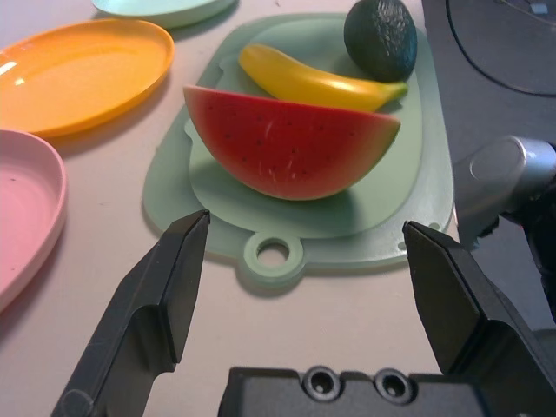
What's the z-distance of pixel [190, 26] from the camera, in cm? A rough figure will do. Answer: 38
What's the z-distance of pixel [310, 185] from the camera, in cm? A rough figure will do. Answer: 18
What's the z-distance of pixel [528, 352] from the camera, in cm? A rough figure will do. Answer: 7
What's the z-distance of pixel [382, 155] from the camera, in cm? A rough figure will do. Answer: 16
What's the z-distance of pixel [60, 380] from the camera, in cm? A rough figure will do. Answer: 15
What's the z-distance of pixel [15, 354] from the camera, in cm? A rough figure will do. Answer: 16
